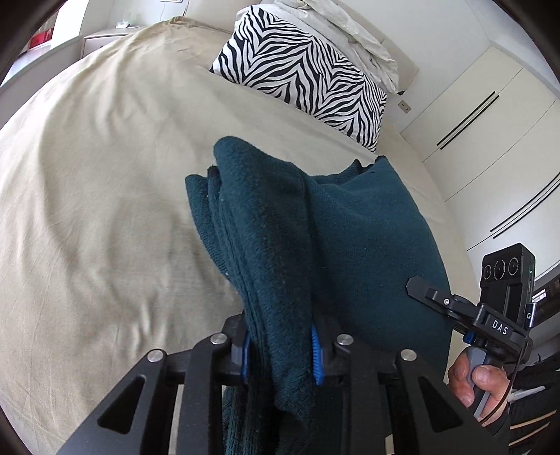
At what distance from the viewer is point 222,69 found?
0.41 meters

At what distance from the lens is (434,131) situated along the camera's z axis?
1.53 meters

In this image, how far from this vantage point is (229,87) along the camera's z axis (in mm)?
382

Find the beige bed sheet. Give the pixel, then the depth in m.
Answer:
(104, 174), 0.158 m

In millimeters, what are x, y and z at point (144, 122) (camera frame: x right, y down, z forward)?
(-178, -143, 218)

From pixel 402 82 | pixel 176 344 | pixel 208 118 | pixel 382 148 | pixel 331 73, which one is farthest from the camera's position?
pixel 402 82

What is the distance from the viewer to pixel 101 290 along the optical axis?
0.371 ft

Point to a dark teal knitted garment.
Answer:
[315, 228]

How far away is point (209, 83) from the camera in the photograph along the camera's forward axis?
353 mm

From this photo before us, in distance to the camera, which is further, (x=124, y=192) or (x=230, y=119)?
(x=230, y=119)

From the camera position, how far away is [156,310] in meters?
0.13

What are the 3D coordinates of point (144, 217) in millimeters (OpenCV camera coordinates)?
(-120, -11, 163)

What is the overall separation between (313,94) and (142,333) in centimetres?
59.8

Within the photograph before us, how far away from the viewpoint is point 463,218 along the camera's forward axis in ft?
4.21

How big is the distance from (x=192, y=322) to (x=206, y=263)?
0.05 m

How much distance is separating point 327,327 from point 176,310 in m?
0.12

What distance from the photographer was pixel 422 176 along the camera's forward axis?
0.87 metres

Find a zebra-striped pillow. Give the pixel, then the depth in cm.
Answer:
(304,73), 45.0 cm

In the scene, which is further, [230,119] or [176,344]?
[230,119]

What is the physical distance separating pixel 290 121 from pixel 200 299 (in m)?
0.40
